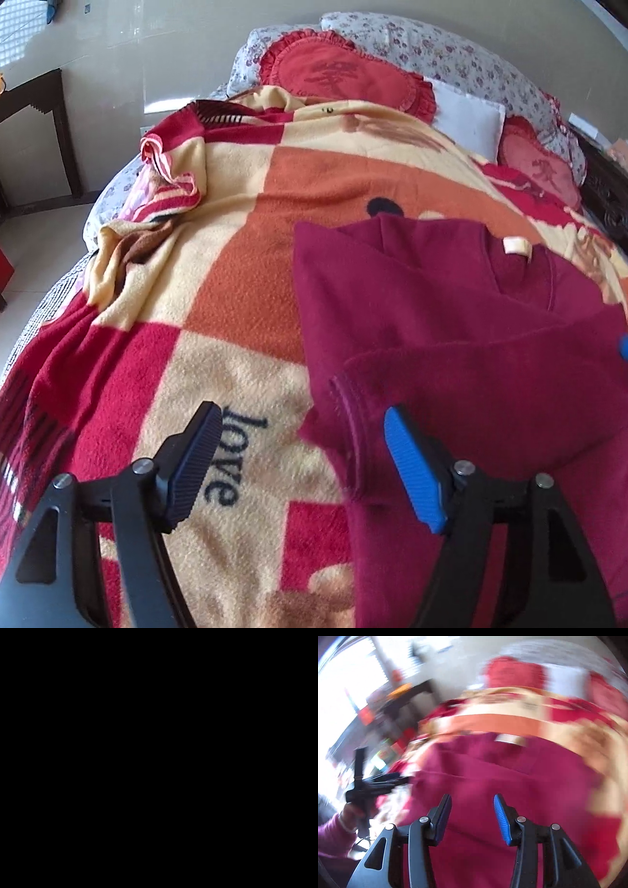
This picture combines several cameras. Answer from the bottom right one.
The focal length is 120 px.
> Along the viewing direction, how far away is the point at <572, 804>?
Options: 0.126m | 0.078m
0.126m
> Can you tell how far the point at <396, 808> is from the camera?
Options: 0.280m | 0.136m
0.280m
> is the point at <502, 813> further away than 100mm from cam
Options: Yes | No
No
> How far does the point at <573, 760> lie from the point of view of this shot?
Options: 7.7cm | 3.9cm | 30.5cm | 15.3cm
15.3cm
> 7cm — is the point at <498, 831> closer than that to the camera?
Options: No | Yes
No
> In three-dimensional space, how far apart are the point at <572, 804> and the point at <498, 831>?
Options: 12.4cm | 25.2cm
12.4cm
